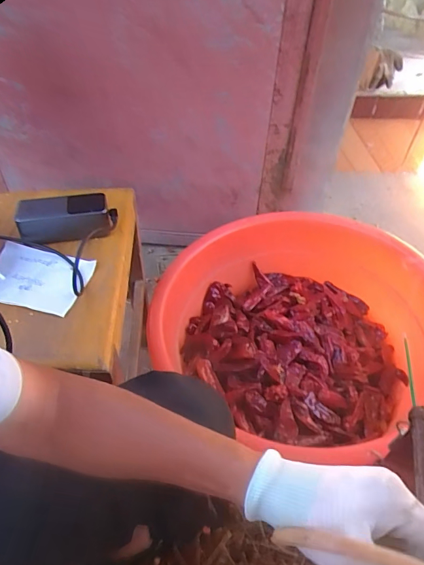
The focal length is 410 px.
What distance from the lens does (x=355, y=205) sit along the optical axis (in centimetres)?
130.0

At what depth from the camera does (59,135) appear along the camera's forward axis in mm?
964

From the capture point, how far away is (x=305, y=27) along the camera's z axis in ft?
2.580

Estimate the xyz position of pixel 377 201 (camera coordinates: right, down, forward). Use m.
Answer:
(0.535, -0.263, 1.315)

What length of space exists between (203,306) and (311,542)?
725mm

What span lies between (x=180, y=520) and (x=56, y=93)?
89.1 centimetres

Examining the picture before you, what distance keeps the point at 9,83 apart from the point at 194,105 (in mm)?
410

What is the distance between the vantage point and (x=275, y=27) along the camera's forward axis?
753 millimetres

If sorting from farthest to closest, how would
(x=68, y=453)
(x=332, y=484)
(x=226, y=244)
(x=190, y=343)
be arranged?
(x=226, y=244), (x=190, y=343), (x=68, y=453), (x=332, y=484)

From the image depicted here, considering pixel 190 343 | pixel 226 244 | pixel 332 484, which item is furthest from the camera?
pixel 226 244

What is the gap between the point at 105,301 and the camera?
54.1cm

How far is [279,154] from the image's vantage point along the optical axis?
96.6 centimetres

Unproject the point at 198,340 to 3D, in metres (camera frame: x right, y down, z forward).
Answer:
(-0.028, 0.119, 0.838)

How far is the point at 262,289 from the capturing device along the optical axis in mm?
994

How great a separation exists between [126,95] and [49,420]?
748mm

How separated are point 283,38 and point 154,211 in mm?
526

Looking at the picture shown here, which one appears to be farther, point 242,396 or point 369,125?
point 369,125

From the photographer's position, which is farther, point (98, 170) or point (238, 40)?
point (98, 170)

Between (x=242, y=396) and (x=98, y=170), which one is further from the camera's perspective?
(x=98, y=170)

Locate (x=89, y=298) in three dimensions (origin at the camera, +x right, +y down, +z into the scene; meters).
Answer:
(-0.161, 0.021, 0.539)

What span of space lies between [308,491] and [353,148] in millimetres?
1304

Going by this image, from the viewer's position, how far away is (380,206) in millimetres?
1300

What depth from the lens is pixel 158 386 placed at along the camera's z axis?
436 millimetres
